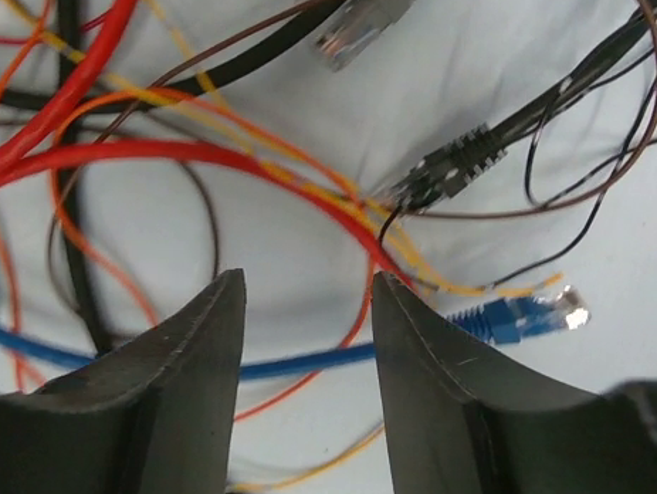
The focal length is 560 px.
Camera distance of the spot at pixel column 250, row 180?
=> Roughly 0.176 m.
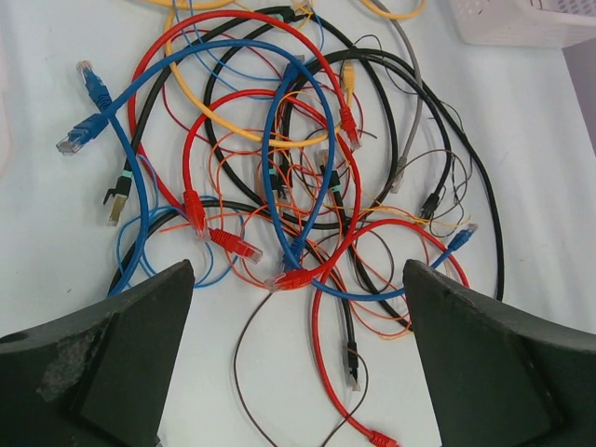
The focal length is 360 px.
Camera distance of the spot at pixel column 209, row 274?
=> Roughly 0.307 m.
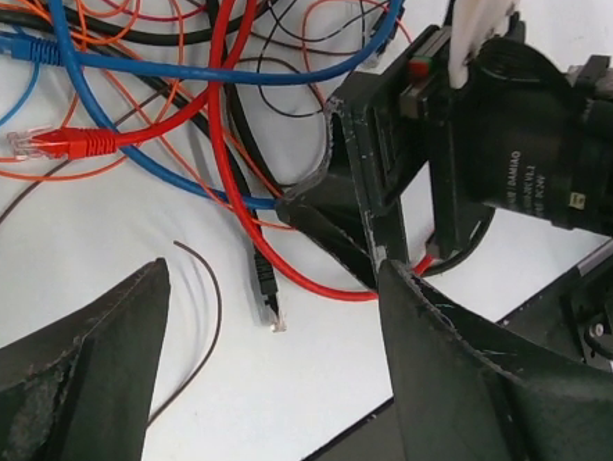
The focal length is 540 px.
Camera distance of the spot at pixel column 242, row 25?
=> Roughly 0.277 m.
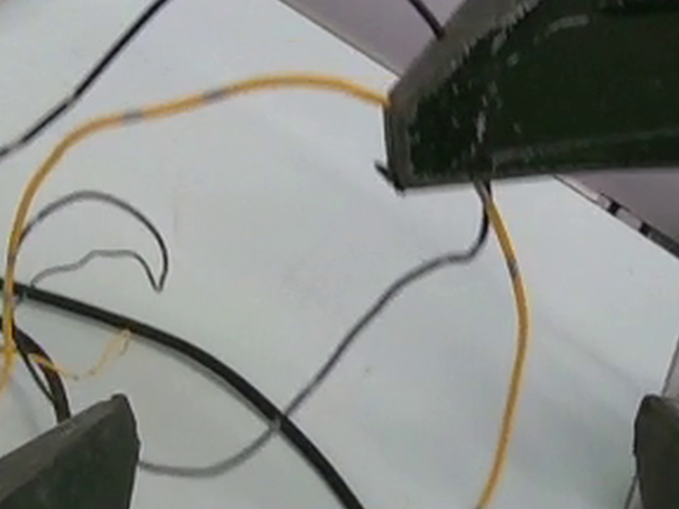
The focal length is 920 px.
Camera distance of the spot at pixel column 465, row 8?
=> Roughly 0.136 m.
